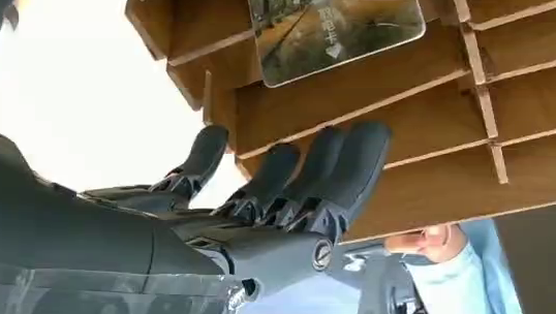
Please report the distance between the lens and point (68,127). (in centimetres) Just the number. 37.4
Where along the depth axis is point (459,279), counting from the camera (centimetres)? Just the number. 75.8
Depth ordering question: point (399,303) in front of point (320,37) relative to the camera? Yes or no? no
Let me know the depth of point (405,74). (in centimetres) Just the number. 16.7
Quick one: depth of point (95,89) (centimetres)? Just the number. 32.8
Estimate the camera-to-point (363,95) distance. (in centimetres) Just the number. 17.4
